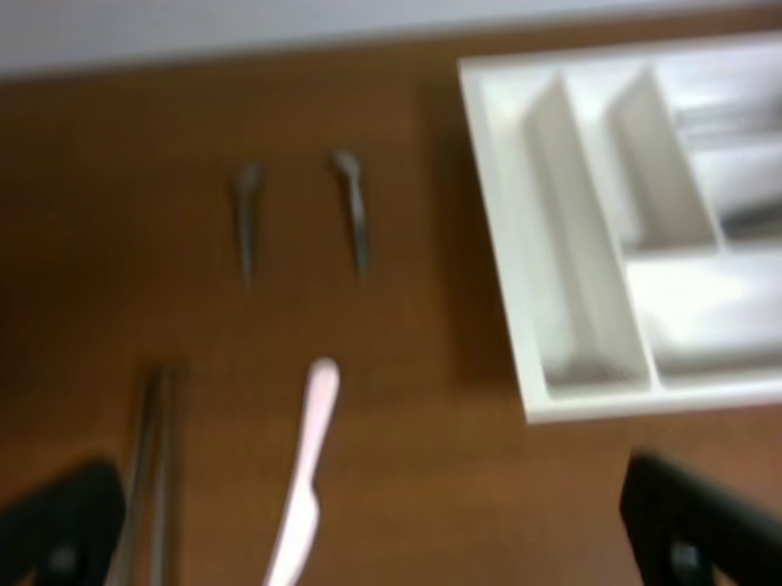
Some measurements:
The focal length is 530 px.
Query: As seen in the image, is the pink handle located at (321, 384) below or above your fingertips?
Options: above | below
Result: above
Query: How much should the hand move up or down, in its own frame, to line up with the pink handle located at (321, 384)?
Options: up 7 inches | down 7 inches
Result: down 7 inches
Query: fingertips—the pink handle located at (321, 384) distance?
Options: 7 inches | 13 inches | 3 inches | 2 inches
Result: 13 inches
